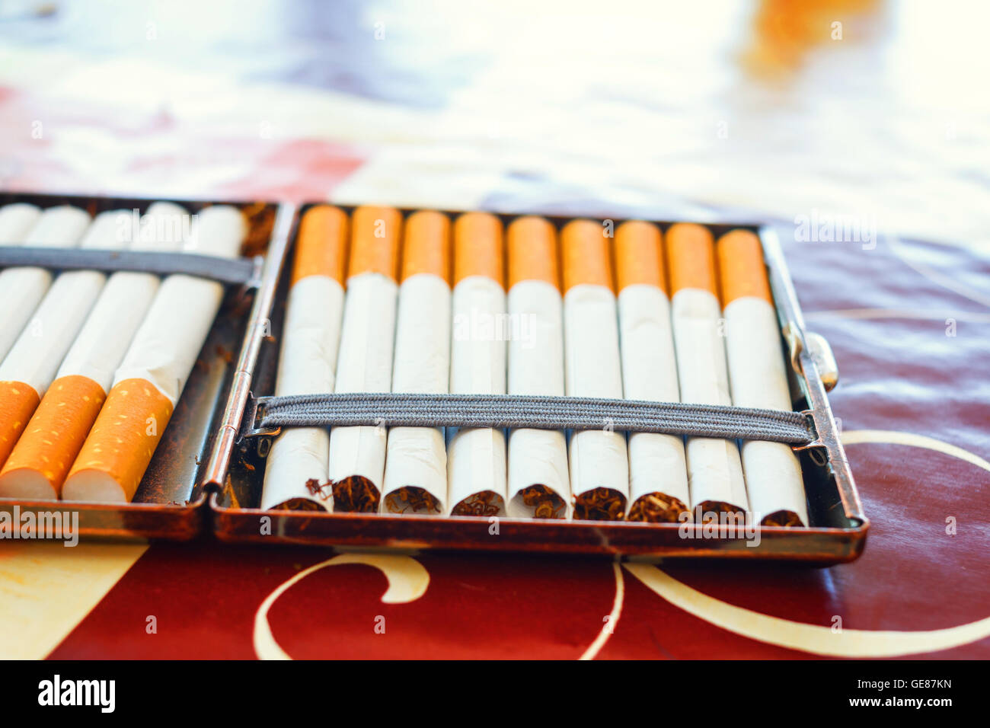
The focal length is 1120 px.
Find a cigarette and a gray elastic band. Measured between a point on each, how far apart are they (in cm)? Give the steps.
Cigarette: pixel (476, 364), depth ≈ 16.7 cm
Gray elastic band: pixel (527, 413), depth ≈ 15.7 cm
Difference across the image ≈ 1.0 cm
Depth difference = 16.7 − 15.7 = 1.0 cm
Distance = √(difference across the image² + depth difference²) = √(1.0² + 1.0²) = 1.4 cm
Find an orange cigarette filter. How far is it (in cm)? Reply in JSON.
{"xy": [124, 437], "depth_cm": 15.3}
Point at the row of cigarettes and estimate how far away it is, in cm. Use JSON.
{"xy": [530, 348], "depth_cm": 17.1}
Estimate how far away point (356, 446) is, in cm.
15.3
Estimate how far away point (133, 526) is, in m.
0.146
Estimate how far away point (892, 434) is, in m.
0.182
